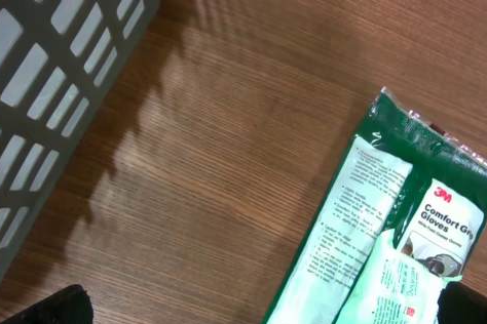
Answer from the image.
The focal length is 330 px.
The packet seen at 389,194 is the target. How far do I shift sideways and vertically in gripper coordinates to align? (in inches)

Right: 3.9 inches, then down: 2.0 inches

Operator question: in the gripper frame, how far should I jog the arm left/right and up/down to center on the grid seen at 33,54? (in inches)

Left: 3.7 inches, then up: 2.4 inches

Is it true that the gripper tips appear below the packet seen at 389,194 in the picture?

Yes

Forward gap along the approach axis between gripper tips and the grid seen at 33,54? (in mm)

Roughly 73 millimeters

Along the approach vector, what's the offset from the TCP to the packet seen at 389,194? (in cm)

Roughly 16.4 centimeters

